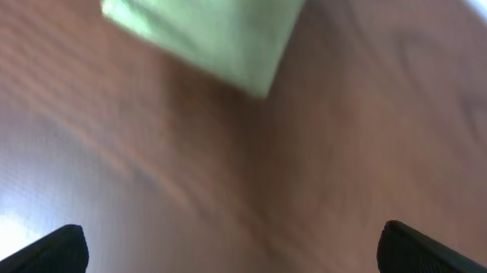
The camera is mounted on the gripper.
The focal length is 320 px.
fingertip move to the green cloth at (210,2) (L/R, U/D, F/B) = 1.4 cm left, 4.7 cm up, 21.9 cm forward
